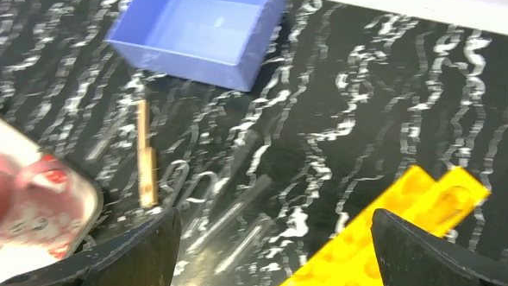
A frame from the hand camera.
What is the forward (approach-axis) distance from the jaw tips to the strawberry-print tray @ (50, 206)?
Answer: 171 mm.
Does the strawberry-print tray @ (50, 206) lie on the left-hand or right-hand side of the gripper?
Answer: Left.
